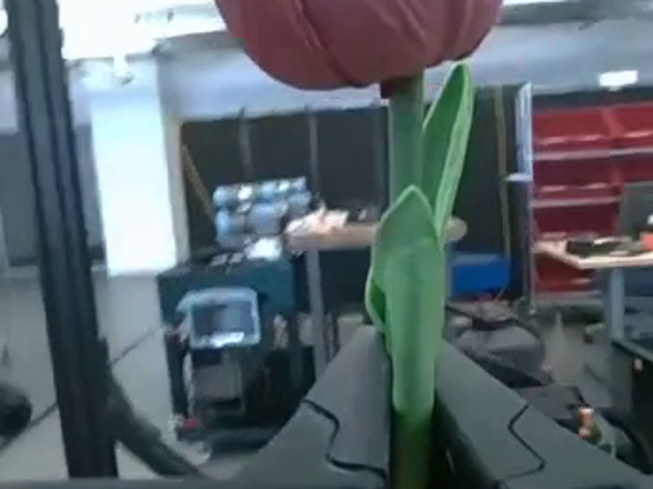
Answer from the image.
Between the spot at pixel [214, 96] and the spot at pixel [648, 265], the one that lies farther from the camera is the spot at pixel [214, 96].
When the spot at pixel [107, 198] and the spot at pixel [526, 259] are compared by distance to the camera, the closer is the spot at pixel [526, 259].
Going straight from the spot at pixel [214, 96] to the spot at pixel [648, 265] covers 333 cm.
